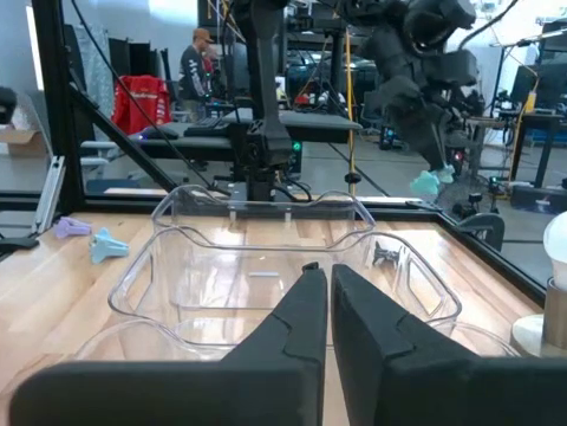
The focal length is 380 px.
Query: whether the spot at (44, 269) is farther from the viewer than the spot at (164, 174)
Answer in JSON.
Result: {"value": false}
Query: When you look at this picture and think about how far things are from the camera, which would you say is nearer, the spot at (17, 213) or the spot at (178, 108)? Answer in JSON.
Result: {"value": "spot at (17, 213)"}
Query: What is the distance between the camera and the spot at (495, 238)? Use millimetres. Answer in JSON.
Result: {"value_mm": 705}
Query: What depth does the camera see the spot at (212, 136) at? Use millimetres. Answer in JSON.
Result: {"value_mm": 1268}
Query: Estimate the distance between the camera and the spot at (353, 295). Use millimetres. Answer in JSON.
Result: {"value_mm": 83}
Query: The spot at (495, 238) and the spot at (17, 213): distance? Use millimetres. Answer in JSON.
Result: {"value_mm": 915}
